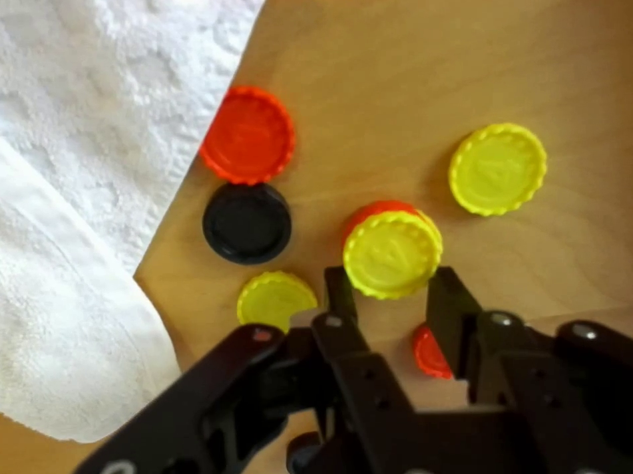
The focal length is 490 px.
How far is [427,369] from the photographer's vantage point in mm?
210

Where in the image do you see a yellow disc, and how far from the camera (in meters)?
(393, 252), 0.160 meters

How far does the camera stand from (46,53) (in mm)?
136

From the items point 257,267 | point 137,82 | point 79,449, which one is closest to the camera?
point 137,82

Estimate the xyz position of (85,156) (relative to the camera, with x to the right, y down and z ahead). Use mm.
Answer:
(-76, -26, 158)

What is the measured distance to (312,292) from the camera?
7.61 inches

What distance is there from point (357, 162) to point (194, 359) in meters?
0.112

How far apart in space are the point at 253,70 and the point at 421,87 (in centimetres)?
5.3

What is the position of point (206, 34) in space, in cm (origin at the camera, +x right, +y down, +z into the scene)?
(-2.9, -5.3, 12.8)

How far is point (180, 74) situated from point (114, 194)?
0.056m

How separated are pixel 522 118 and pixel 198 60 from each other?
10.4 cm

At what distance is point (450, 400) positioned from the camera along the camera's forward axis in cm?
23.0

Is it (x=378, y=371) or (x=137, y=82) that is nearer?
(x=378, y=371)

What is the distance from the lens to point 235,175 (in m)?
0.163

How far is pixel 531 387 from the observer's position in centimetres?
9.4

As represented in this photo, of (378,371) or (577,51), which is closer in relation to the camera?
(378,371)

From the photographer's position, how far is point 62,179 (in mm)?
161

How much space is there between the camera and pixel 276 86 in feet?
0.505
